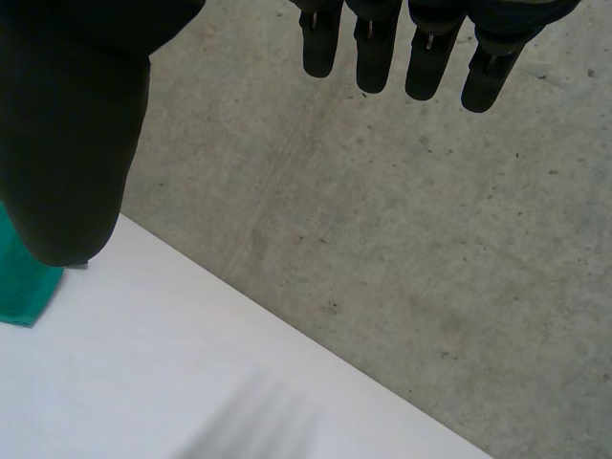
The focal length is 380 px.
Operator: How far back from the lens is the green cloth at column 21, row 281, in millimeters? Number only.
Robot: 415
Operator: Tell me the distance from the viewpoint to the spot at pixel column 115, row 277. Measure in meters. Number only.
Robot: 0.541
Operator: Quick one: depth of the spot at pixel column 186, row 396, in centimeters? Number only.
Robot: 39.7
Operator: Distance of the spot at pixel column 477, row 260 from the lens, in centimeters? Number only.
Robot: 61.2
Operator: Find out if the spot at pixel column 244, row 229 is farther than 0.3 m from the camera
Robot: yes
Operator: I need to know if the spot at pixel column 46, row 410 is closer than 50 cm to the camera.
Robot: yes
